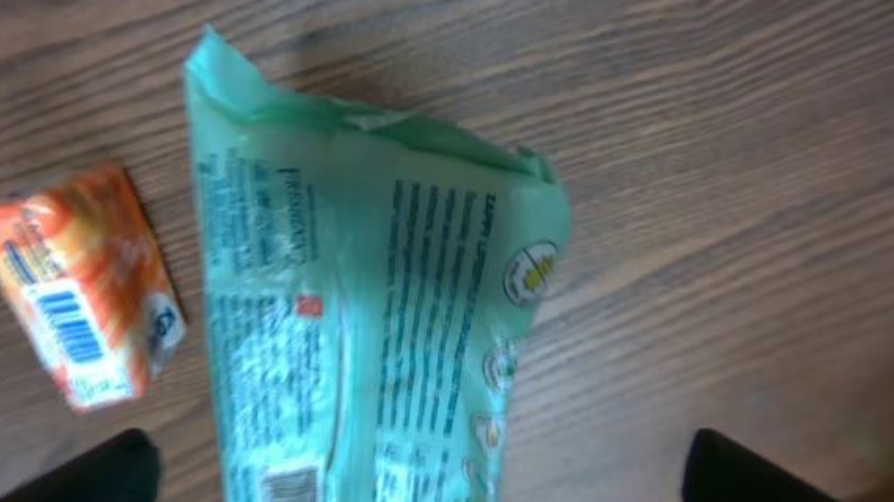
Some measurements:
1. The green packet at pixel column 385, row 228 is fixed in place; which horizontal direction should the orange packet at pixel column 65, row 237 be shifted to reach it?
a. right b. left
a. right
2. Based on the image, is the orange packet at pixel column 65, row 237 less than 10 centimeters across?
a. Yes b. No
a. Yes
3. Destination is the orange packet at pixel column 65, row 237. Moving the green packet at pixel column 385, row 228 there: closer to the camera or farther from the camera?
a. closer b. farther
b. farther
